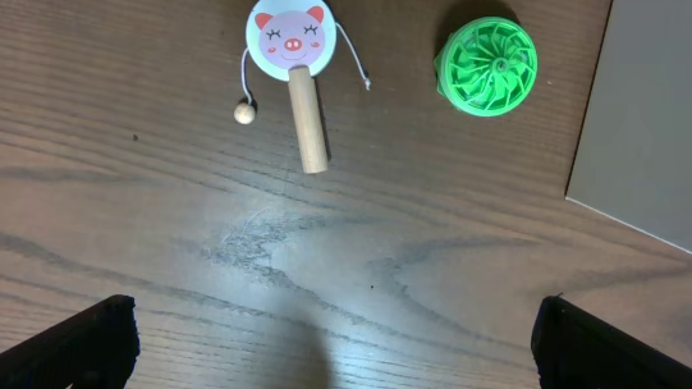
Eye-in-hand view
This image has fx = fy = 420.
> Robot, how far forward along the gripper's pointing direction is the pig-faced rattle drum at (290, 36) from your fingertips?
6.5 in
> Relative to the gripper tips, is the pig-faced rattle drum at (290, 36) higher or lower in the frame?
Higher
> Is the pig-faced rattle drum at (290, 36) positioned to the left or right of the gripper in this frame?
Left
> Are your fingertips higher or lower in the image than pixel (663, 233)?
Lower
